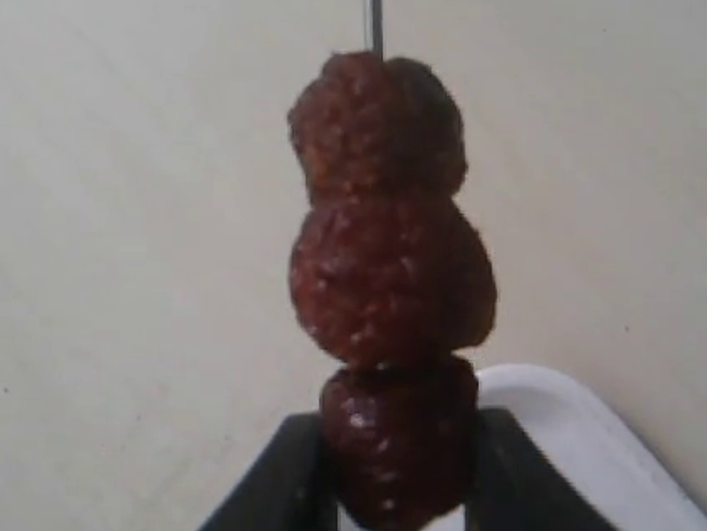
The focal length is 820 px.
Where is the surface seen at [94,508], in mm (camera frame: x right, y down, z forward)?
(-85, 80, 279)

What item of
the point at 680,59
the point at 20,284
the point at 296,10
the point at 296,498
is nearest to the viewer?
the point at 296,498

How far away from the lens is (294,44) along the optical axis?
26.1 cm

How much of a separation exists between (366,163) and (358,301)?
18 mm

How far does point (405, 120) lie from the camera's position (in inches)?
4.21

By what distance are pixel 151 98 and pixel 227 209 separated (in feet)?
0.146

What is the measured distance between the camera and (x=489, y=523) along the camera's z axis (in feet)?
0.324

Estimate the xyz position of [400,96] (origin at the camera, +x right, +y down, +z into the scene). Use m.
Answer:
(0.006, -0.022, 0.108)

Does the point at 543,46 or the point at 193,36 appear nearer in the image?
the point at 543,46

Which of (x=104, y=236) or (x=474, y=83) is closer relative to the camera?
(x=474, y=83)

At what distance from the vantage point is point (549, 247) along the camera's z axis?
244mm

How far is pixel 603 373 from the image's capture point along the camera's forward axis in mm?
241

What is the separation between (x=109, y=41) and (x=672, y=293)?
0.194m

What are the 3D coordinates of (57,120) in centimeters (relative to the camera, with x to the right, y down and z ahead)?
(-9.8, -4.8, 28.0)

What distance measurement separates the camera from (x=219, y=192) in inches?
10.53

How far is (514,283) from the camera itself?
9.69 inches

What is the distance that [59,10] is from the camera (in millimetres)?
279

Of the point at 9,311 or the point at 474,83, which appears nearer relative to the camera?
the point at 474,83

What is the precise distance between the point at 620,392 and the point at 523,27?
0.111 meters

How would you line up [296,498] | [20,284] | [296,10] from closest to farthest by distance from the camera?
[296,498]
[296,10]
[20,284]

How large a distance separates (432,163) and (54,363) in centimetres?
21.0

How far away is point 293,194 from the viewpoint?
26.2 cm

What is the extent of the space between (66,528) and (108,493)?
0.064 ft
